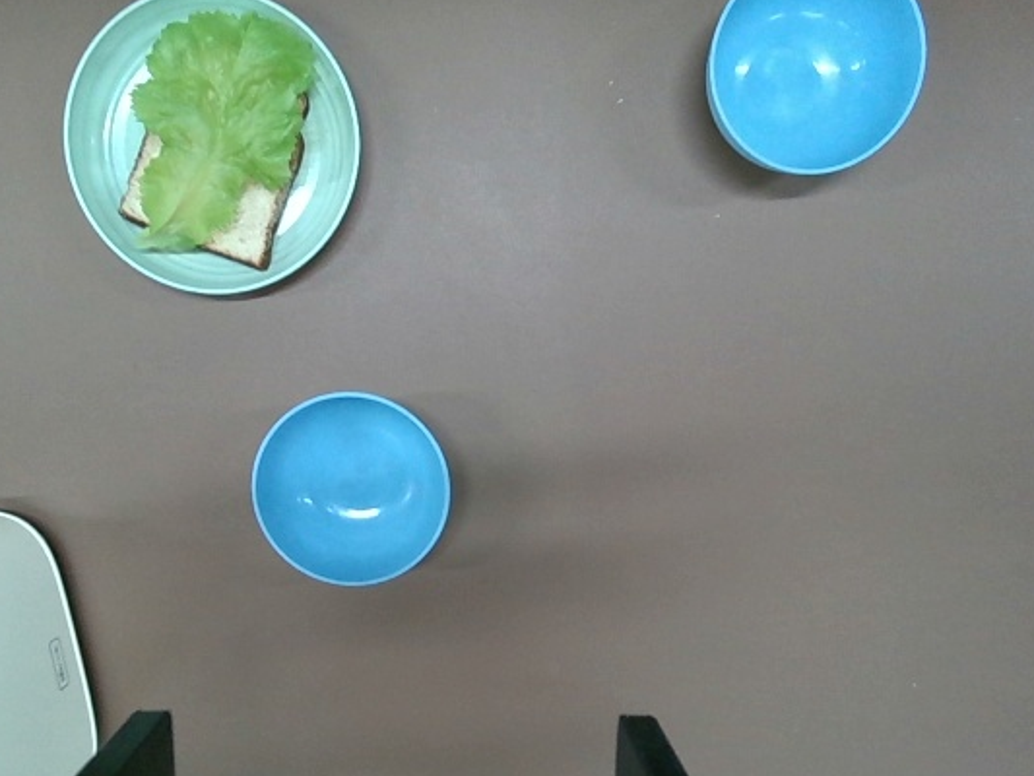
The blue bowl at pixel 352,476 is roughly 5 in across.
